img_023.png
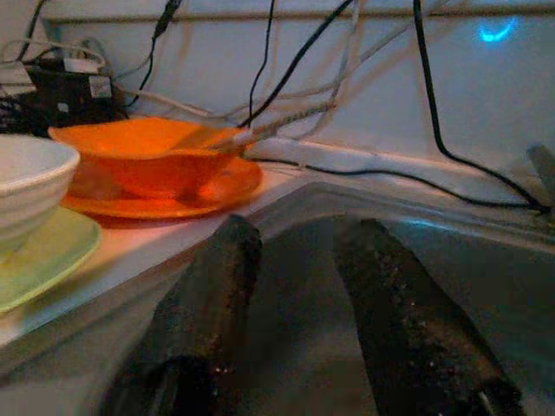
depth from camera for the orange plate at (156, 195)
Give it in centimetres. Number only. 34.0
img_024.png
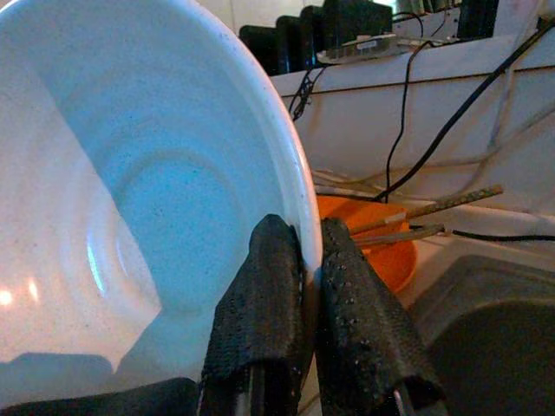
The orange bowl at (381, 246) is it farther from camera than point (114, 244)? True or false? true
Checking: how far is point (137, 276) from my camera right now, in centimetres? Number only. 15.2
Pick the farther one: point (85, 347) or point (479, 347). point (479, 347)
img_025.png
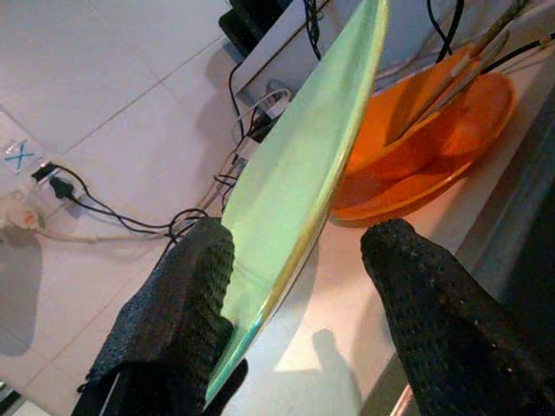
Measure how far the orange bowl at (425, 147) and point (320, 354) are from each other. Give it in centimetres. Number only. 19.5
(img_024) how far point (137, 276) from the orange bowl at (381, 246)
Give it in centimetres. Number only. 26.7
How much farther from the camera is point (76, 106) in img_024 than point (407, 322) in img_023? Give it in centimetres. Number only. 7.6
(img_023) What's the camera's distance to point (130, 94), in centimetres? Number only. 61.3
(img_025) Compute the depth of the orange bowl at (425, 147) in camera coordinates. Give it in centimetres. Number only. 30.5
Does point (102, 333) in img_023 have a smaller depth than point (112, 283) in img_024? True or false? false
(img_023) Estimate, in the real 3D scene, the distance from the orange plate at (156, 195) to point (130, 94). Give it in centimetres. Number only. 35.9
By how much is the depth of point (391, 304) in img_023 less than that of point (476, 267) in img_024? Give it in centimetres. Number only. 30.3
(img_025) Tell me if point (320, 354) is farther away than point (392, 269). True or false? true
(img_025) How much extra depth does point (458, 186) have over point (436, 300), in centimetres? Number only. 22.3
